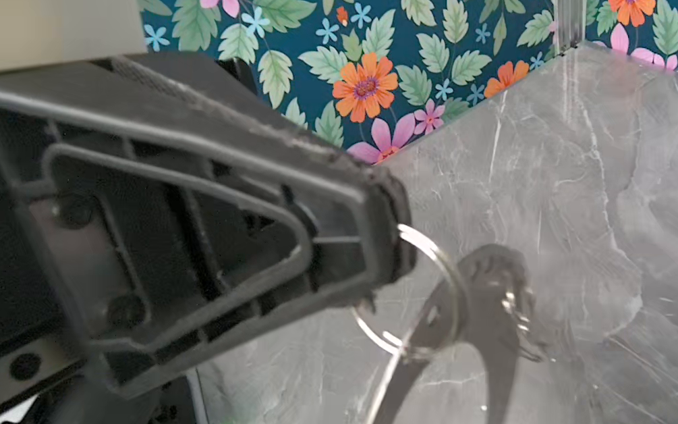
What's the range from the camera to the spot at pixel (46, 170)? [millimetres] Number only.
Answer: 92
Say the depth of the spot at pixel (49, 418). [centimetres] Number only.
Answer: 33.0
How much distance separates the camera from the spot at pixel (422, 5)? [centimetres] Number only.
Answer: 66.8
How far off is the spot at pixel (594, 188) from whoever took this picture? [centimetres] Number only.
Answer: 48.6
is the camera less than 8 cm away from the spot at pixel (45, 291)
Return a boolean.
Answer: false
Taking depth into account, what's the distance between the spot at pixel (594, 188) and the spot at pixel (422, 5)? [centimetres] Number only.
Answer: 35.7
